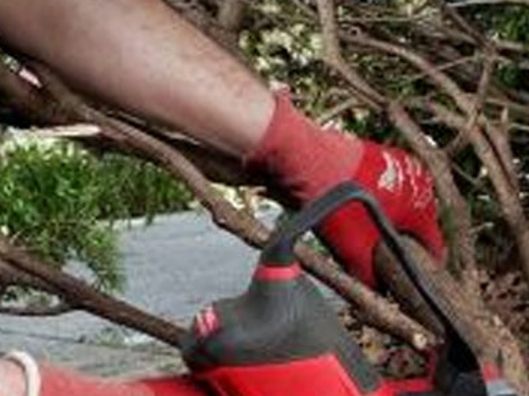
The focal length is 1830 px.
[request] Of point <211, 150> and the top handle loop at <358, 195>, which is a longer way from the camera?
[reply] Point <211, 150>, I'd say.
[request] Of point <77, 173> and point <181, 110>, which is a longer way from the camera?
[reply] Point <77, 173>, I'd say.
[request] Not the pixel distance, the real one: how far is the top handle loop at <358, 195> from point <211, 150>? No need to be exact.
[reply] My estimate is 21 cm.
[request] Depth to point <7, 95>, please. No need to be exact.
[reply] About 107 cm.
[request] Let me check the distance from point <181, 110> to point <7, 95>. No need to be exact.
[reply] approx 11 cm
